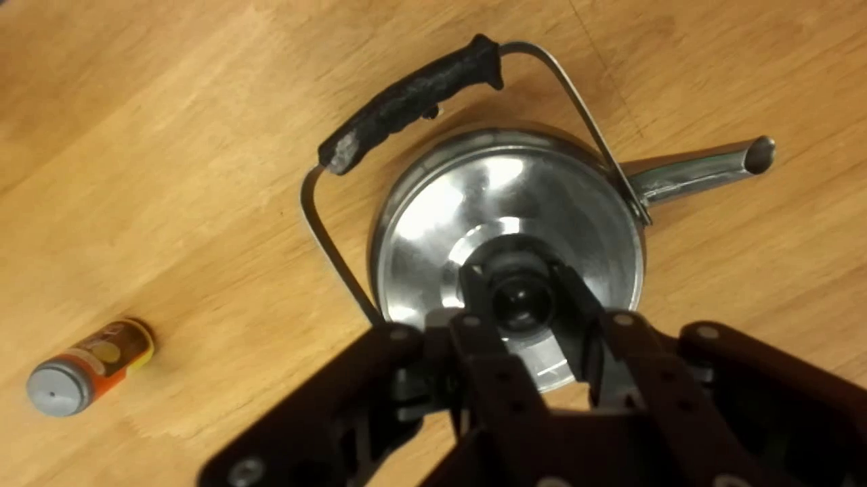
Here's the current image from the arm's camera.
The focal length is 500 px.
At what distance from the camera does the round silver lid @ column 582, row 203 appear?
roughly 170 millimeters
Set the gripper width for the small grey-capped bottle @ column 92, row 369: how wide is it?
roughly 27 millimeters
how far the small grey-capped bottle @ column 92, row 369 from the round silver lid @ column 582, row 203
roughly 229 millimeters
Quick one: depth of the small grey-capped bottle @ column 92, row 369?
roughly 230 millimeters
